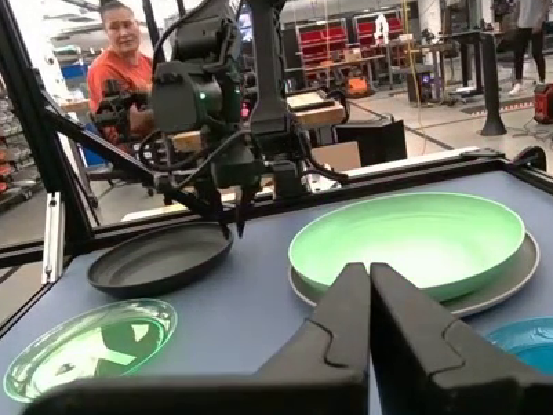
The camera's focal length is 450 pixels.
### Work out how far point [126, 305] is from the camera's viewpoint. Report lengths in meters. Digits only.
0.533

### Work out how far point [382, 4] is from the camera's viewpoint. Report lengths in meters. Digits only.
4.411

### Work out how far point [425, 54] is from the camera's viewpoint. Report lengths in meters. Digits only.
4.601

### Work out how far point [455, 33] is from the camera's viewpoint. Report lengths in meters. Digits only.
4.337

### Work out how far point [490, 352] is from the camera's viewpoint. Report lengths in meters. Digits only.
0.060

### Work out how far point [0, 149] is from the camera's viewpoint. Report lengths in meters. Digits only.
4.785

